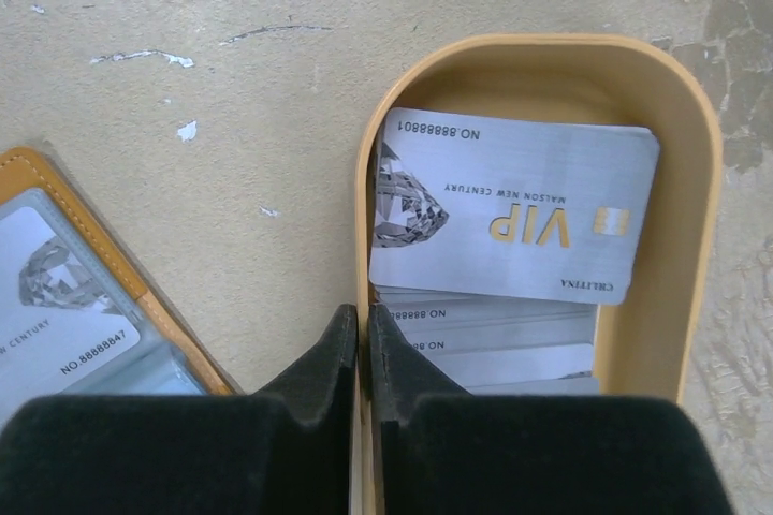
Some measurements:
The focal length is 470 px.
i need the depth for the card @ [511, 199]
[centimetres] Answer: 14.3 centimetres
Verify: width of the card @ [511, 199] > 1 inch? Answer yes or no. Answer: yes
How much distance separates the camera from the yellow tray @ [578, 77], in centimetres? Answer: 14.6 centimetres
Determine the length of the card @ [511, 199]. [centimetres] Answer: 8.5 centimetres
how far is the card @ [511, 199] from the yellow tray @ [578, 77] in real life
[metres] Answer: 0.045 metres
